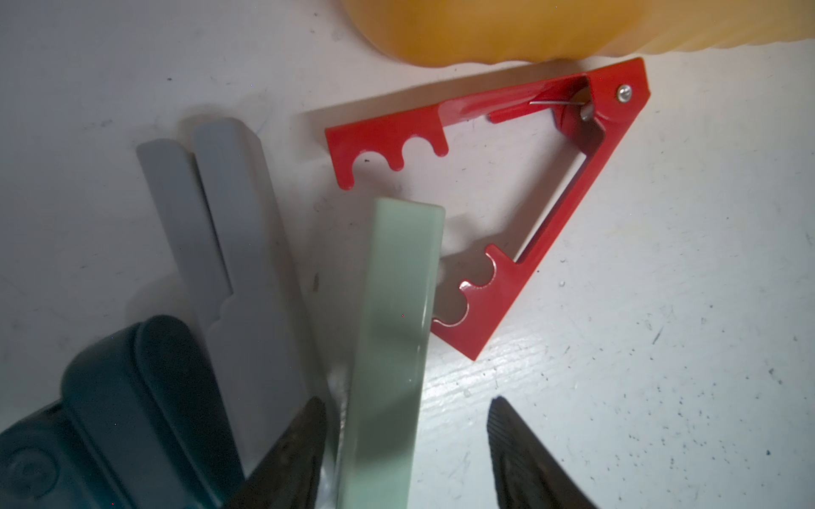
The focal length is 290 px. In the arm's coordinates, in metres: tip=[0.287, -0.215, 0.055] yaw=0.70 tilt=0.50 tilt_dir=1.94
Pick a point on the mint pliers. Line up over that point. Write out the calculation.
Mint pliers: at (397, 309)
Spot straight below the gripper: (402, 397)
Offset right in the image ≈ -0.002 m
Offset up in the image ≈ 0.030 m
Image right, in the arm's axes = (cos(yaw), sin(yaw)) = (cos(0.70), sin(0.70)) = (0.765, 0.644)
Image up, in the arm's axes = (-sin(yaw), cos(yaw)) = (-0.644, 0.765)
Move = offset right · image right + offset up · image up = -0.002 · (0.765, 0.644) + 0.030 · (-0.644, 0.765) = (-0.021, 0.022) m
Target = tip + move = (0.287, -0.215) + (-0.021, 0.022) = (0.266, -0.193) m
Length of the move = √((-0.021)² + 0.022²) = 0.030 m
Already lined up (within 0.02 m)? 0.030 ≥ 0.02, so no
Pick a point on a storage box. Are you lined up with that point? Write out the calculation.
Storage box: at (485, 30)
Spot straight below the gripper: (402, 397)
Offset right in the image ≈ 0.027 m
Offset up in the image ≈ 0.119 m
Image right, in the arm's axes = (cos(yaw), sin(yaw)) = (cos(0.70), sin(0.70)) = (0.765, 0.644)
Image up, in the arm's axes = (-sin(yaw), cos(yaw)) = (-0.644, 0.765)
Move = offset right · image right + offset up · image up = 0.027 · (0.765, 0.644) + 0.119 · (-0.644, 0.765) = (-0.056, 0.108) m
Target = tip + move = (0.287, -0.215) + (-0.056, 0.108) = (0.231, -0.107) m
Length of the move = √((-0.056)² + 0.108²) = 0.122 m
Lined up (within 0.02 m)? 0.122 ≥ 0.02, so no
